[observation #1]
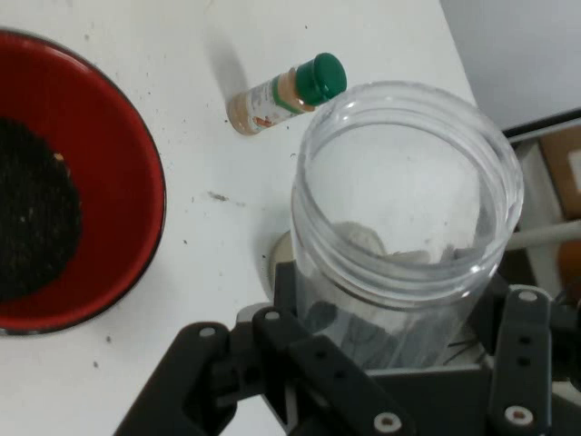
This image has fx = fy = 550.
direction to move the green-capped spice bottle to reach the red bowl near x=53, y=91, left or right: left
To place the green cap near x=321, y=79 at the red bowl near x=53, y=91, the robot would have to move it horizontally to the left in the image.
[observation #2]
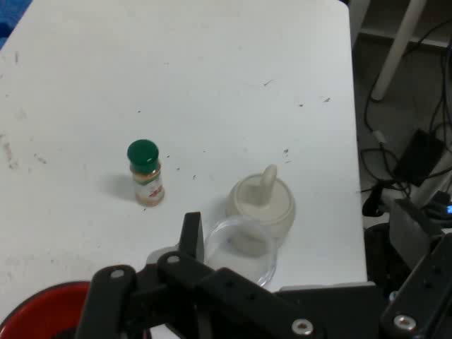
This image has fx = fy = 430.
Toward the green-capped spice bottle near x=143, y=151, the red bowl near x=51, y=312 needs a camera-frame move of 8 cm to the right, 17 cm up and 5 cm forward.
